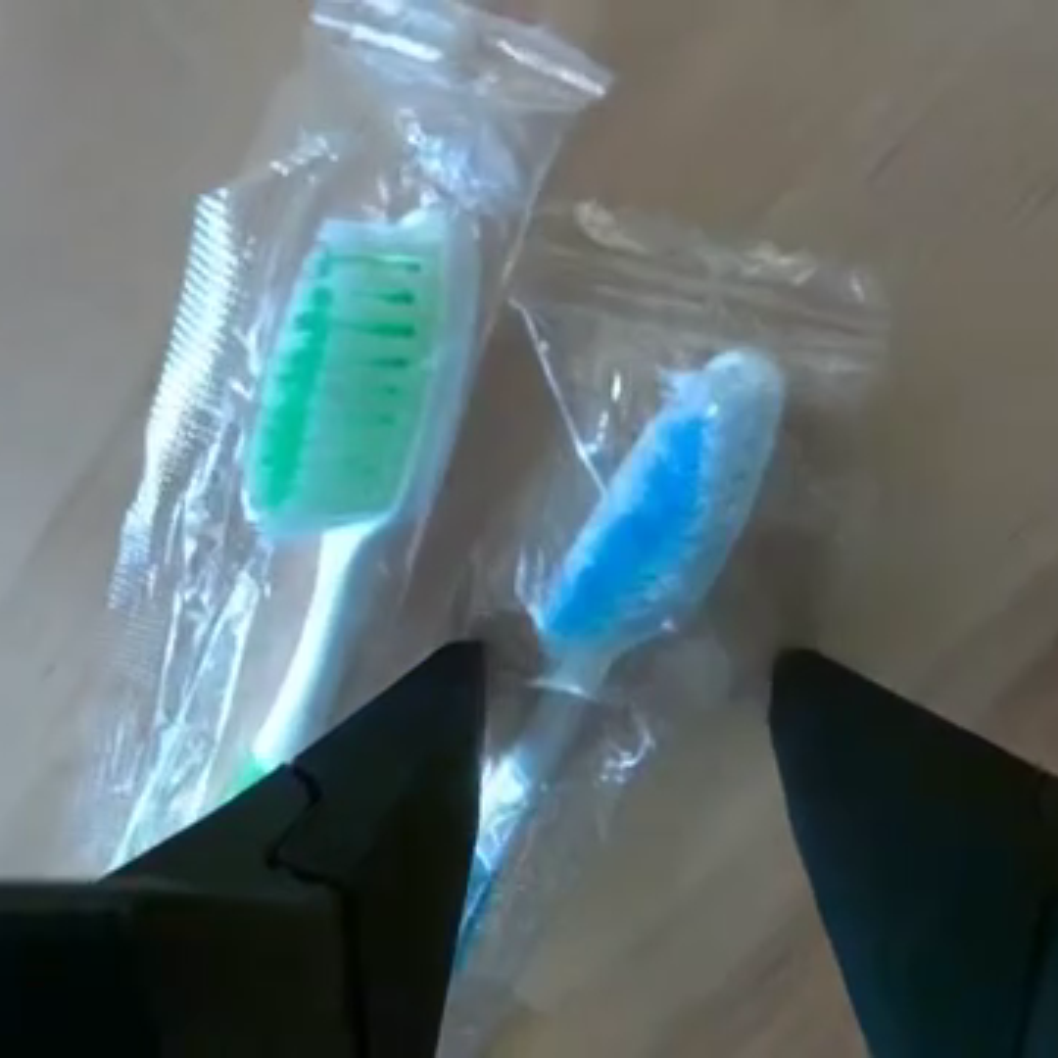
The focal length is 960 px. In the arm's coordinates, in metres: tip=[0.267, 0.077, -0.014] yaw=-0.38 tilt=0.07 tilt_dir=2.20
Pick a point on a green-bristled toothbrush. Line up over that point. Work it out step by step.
Green-bristled toothbrush: at (318, 383)
Spot straight below the gripper: (632, 703)
Gap right in the image: about -0.030 m
Gap up in the image: about 0.039 m
Image right, in the arm's axes = (cos(yaw), sin(yaw)) = (cos(-0.38), sin(-0.38)) = (0.929, -0.371)
Image up, in the arm's axes = (-sin(yaw), cos(yaw)) = (0.371, 0.929)
Move = gap right * image right + gap up * image up = -0.030 * (0.929, -0.371) + 0.039 * (0.371, 0.929) = (-0.013, 0.047) m
Goal = tip + move = (0.267, 0.077) + (-0.013, 0.047) = (0.254, 0.124) m
Distance to move = sqrt((-0.013)^2 + 0.047^2) = 0.049 m
Lined up before the move (within 0.02 m)? 0.049 >= 0.02, so no
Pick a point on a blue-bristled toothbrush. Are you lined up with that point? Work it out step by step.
Blue-bristled toothbrush: at (648, 545)
Spot straight below the gripper: (632, 703)
Gap right in the image: about 0.001 m
Gap up in the image: about 0.023 m
Image right, in the arm's axes = (cos(yaw), sin(yaw)) = (cos(-0.38), sin(-0.38)) = (0.929, -0.371)
Image up, in the arm's axes = (-sin(yaw), cos(yaw)) = (0.371, 0.929)
Move = gap right * image right + gap up * image up = 0.001 * (0.929, -0.371) + 0.023 * (0.371, 0.929) = (0.009, 0.021) m
Goal = tip + move = (0.267, 0.077) + (0.009, 0.021) = (0.276, 0.098) m
Distance to move = sqrt(0.009^2 + 0.021^2) = 0.023 m
Lined up (within 0.02 m)? 0.023 >= 0.02, so no
